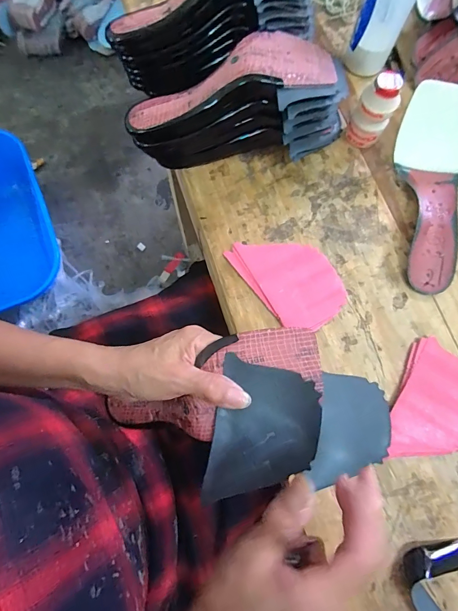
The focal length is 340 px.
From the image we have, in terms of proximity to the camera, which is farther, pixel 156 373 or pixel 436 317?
pixel 436 317

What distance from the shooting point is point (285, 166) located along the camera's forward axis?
17.84 inches

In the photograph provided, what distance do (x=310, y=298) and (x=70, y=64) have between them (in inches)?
56.86

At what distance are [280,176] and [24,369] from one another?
1.202 ft

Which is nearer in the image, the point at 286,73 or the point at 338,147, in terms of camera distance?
the point at 286,73

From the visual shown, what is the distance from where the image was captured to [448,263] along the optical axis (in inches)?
16.27

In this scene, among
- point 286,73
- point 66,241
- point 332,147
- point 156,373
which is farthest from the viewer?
point 66,241

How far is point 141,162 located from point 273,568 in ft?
4.09

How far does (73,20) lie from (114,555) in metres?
1.65

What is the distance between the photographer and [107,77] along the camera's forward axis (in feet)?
4.30

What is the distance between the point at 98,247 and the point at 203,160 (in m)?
0.81

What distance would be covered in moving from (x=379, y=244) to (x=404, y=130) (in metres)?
0.14

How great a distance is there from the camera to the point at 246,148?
43.8 cm

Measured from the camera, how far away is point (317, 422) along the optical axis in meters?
0.28

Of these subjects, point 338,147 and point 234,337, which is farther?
point 338,147

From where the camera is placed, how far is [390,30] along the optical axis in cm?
43.9

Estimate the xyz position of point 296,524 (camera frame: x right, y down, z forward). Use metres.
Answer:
(0.041, 0.132, 0.207)

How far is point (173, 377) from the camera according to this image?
272 millimetres

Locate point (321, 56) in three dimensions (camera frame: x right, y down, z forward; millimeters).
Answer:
(105, -283, 388)

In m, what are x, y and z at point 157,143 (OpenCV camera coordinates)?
(-0.083, -0.189, 0.400)

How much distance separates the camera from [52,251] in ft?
3.44

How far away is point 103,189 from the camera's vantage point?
117.7cm

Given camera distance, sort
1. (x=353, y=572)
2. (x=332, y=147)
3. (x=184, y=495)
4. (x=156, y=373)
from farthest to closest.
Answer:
(x=332, y=147), (x=184, y=495), (x=156, y=373), (x=353, y=572)
